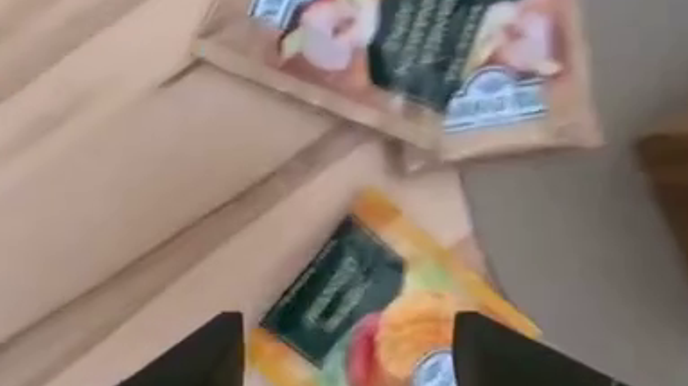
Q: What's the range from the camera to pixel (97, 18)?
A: Around 0.16 meters
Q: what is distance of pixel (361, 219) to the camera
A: Around 0.18 meters
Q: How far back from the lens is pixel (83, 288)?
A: Around 0.16 meters
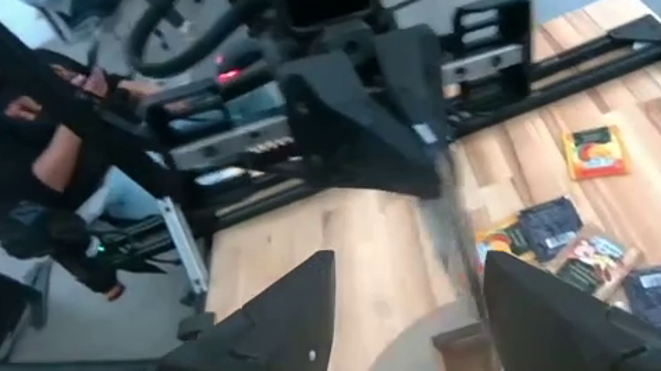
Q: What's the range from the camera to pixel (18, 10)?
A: Around 3.43 meters
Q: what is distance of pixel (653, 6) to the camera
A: Around 1.75 meters
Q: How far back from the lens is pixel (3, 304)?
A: Around 2.24 meters
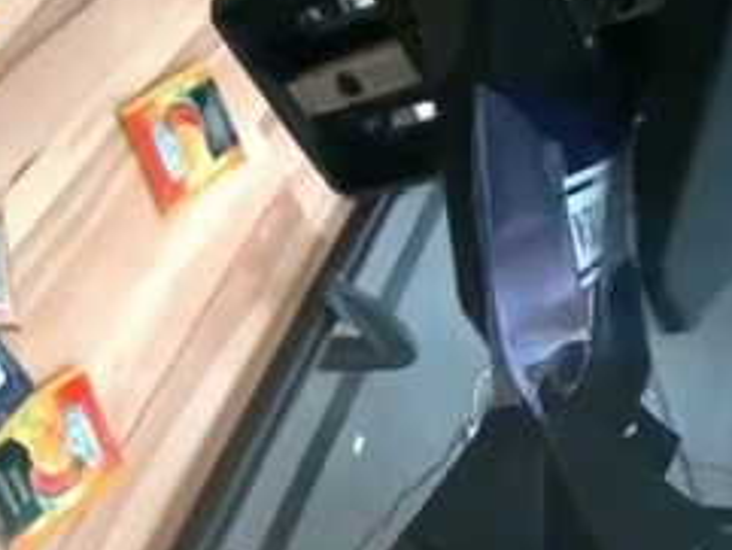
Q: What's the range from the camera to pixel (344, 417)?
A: Around 2.17 meters
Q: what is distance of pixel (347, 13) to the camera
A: Around 0.20 meters
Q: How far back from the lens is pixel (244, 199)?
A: Around 0.61 meters
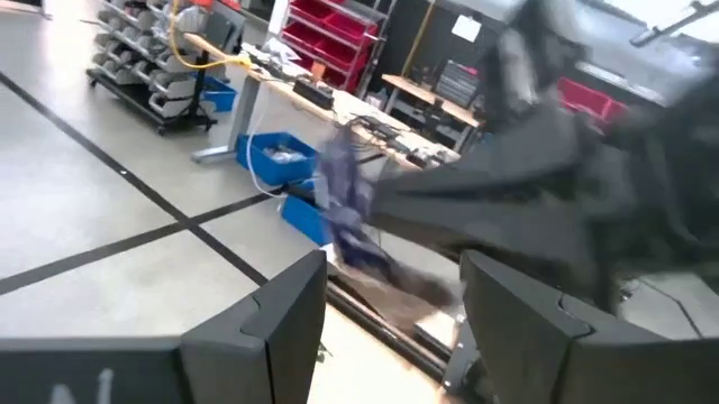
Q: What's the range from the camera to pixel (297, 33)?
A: Around 4.73 meters
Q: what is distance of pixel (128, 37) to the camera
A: Around 2.56 meters
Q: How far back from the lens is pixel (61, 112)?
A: Around 2.41 meters
